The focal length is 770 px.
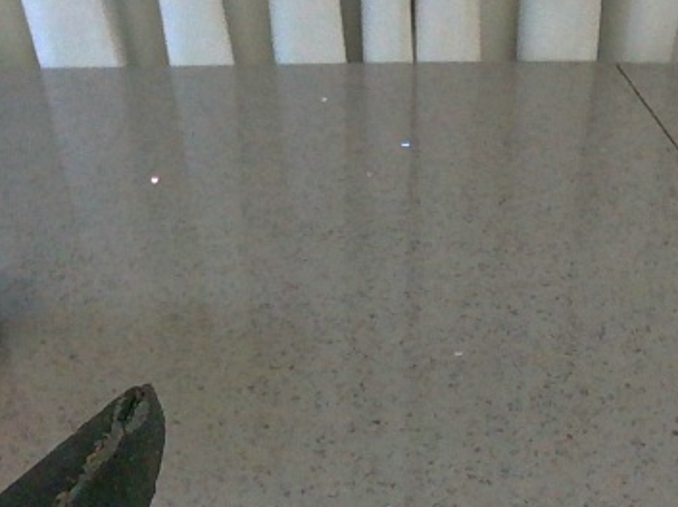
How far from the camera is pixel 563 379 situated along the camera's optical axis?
12.99 inches

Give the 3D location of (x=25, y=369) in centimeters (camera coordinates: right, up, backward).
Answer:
(-14.0, -5.2, -35.3)

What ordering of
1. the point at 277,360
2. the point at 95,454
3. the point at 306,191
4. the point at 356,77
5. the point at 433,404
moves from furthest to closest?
the point at 356,77 → the point at 306,191 → the point at 277,360 → the point at 433,404 → the point at 95,454

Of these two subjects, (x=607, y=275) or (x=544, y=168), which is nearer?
(x=607, y=275)

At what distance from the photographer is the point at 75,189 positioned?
20.07 inches

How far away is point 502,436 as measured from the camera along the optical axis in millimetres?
303

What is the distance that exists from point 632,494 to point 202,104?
0.464 meters

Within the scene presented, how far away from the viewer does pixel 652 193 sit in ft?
1.547

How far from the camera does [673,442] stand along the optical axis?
0.296m

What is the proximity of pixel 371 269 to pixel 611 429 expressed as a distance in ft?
0.509

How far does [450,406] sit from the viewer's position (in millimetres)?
320

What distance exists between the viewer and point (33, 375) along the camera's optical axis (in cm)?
35.0

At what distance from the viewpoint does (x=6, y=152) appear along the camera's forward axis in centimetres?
56.6

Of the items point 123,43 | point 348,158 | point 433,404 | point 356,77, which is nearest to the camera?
point 433,404

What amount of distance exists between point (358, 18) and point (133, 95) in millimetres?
213

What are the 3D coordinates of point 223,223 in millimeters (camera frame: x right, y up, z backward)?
(-68, 18, -461)

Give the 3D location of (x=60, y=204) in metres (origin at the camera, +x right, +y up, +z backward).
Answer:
(-0.175, 0.031, -0.492)

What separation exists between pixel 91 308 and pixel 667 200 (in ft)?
1.120

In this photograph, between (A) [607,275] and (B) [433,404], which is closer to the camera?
(B) [433,404]

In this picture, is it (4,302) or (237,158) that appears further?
(237,158)

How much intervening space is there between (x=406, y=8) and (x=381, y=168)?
0.746 feet

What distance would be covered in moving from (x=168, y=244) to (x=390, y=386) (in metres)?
0.175

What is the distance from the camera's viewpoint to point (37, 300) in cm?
40.1
